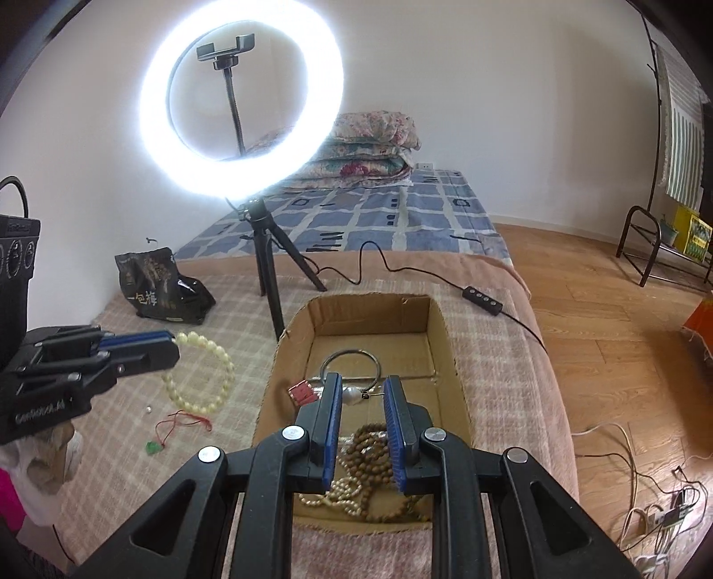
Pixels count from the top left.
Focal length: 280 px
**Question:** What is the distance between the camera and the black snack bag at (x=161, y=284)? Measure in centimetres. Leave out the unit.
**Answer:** 40.6

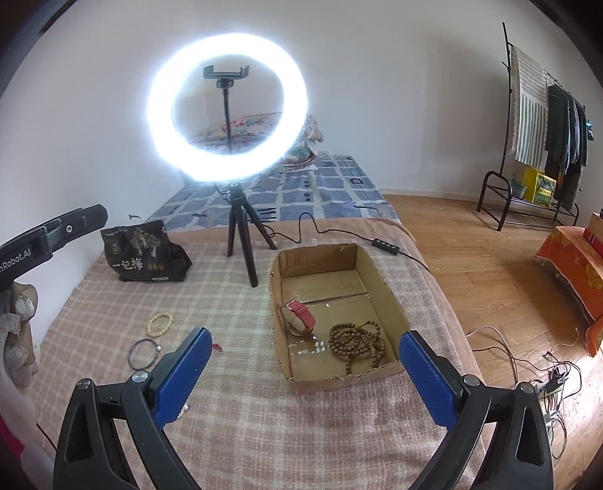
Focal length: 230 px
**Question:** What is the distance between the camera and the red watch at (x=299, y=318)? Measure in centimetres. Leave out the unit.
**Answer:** 35.0

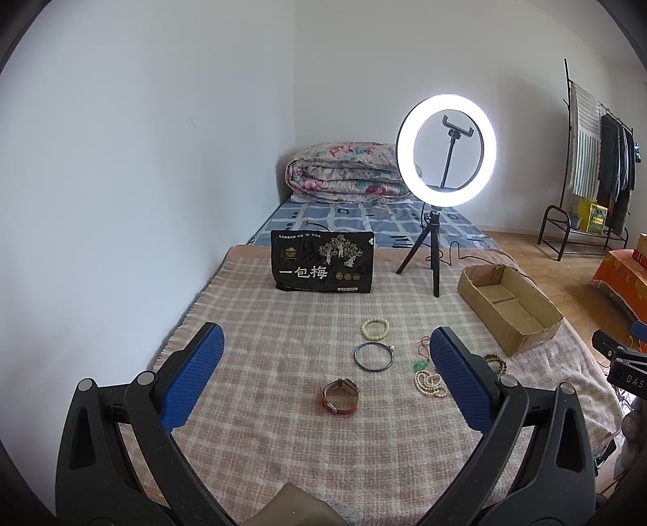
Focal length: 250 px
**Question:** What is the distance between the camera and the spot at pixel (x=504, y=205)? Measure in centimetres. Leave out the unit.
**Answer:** 172.2

